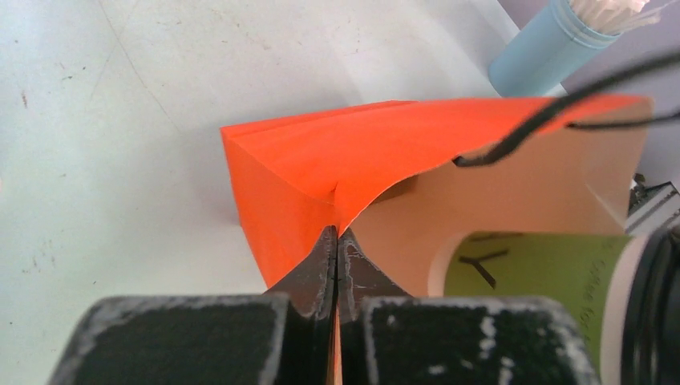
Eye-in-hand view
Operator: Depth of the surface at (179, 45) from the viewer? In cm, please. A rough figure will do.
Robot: 45 centimeters
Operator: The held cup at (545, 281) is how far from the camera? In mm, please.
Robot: 154 millimeters
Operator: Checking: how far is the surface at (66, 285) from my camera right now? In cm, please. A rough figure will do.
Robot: 32 centimeters
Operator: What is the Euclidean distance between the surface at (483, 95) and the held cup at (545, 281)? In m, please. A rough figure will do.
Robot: 0.49 meters
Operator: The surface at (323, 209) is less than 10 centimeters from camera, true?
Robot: Nope
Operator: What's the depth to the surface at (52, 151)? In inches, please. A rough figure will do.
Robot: 14 inches
